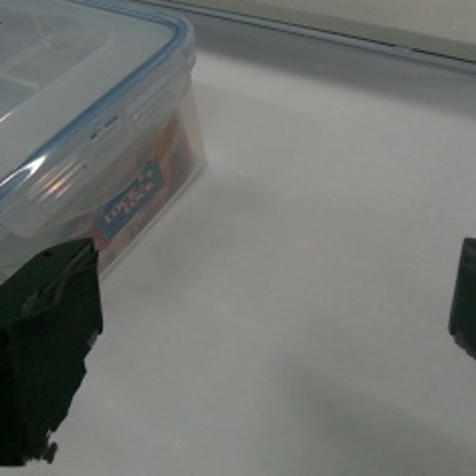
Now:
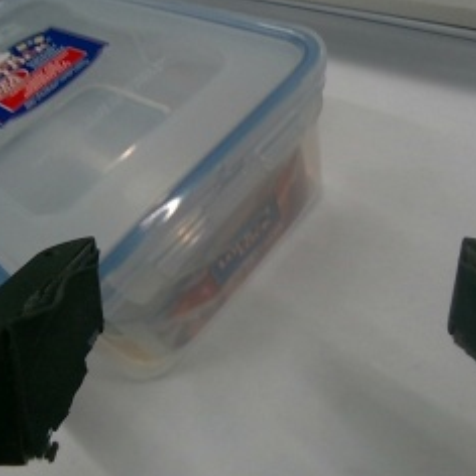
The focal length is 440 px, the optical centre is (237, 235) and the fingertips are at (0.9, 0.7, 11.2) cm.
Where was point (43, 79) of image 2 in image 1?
out of view
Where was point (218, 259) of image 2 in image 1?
[104, 213]
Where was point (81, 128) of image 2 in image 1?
out of view
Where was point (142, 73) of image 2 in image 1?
[30, 48]
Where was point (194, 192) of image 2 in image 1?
[70, 140]
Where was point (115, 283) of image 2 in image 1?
out of view
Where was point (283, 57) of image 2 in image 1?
[156, 36]
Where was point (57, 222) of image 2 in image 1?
out of view
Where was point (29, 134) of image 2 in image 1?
out of view
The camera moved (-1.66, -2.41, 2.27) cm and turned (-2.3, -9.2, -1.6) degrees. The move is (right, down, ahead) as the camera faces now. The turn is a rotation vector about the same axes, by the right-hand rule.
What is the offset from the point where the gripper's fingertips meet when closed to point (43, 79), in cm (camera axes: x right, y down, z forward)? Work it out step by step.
In image 1: out of view, so can't triangulate
Estimated depth: about 16.0 cm
Right of the camera = (x - centre x) * depth / focal length = (43 - 237) * 16.0 / 440 = -7.1 cm
Down from the camera = (y - centre y) * depth / focal length = (79 - 235) * 16.0 / 440 = -5.7 cm
Offset = (right, down, depth) - fingertips = (-7.1, -5.7, 16.0) - (0.9, 0.7, 11.2) = (-8.0, -6.4, 4.8) cm
If I closed now, would that point be between the fingertips? no
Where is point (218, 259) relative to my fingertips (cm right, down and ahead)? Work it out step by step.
In image 1: (104, 213)
Lens distortion: small
Corrected for the turn = (104, 213) rotated by (2.3, 9.2, 1.6) degrees = (179, 194)
Disparity in y = 194 - 259 = -65 px
Pixels from centre = 194 - 235 = -41 px
Depth = (focal length * move down - pixels from centre * move ahead) / disparity = (440 * (-2.41) - (-41) * 2.27) / (-65) = (-1060.4 - (-93.07)) / (-65) = -967.33 / (-65) = 14.9 cm
Right of the camera = (x - centre x) * depth / focal length = (218 - 237) * 14.9 / 440 = -0.6 cm
Down from the camera = (y - centre y) * depth / focal length = (259 - 235) * 14.9 / 440 = 0.8 cm
Offset = (right, down, depth) - fingertips = (-0.6, 0.8, 14.9) - (0.9, 0.7, 11.2) = (-1.5, 0.1, 3.7) cm
If I closed now, would that point be between the fingertips? no
